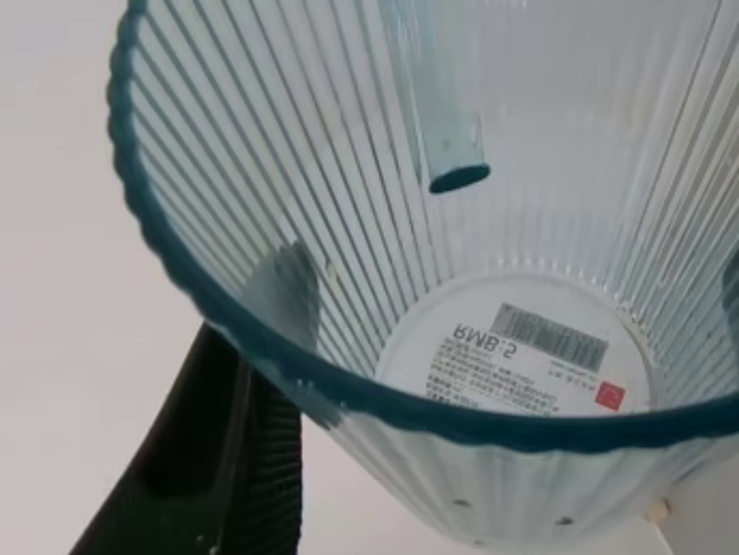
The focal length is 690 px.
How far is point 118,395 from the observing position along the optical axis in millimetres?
520

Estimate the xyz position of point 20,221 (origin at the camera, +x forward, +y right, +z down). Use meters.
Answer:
(0.414, -0.192, -0.030)

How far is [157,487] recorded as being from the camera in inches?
3.24

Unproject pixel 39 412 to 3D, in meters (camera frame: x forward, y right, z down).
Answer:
(0.510, -0.226, 0.094)

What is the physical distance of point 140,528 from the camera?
0.077 meters

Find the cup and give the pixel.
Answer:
(564, 196)

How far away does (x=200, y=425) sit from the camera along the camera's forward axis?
0.089 m

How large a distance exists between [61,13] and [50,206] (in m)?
0.112

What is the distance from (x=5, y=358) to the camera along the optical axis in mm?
471

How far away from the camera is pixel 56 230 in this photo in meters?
0.424

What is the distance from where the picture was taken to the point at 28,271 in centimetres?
43.6

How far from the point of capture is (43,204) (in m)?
0.411

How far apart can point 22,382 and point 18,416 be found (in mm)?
34

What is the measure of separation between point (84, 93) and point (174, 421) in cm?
33.0
